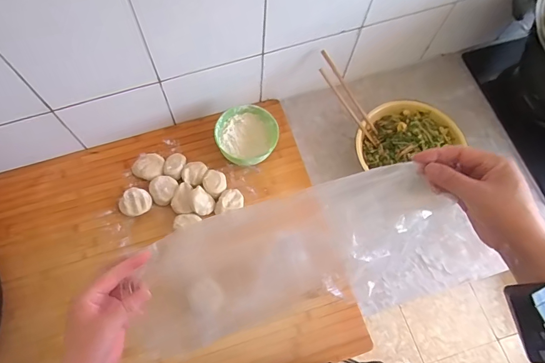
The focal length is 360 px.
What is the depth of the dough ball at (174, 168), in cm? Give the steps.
Edges: (179, 153), (169, 176)
Actual size ≈ 5.3 cm
Apparent size = √((179 − 169)² + (176 − 153)²) = 25 px
Depth = focal length × actual size / apparent size = 360 × 5.3 / 25 = 76.3 cm
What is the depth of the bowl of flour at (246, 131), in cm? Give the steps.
Edges: (214, 135), (279, 135)
Actual size ≈ 13.6 cm
Apparent size = 279 − 214 = 65 px
Depth = focal length × actual size / apparent size = 360 × 13.6 / 65 = 75.3 cm
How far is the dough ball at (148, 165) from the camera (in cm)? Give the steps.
Edges: (131, 167), (163, 167)
Actual size ≈ 6.8 cm
Apparent size = 163 − 131 = 32 px
Depth = focal length × actual size / apparent size = 360 × 6.8 / 32 = 76.5 cm
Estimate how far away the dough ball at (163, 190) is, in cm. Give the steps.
Edges: (169, 176), (155, 204)
Actual size ≈ 6.4 cm
Apparent size = √((169 − 155)² + (204 − 176)²) = 31 px
Depth = focal length × actual size / apparent size = 360 × 6.4 / 31 = 74.3 cm
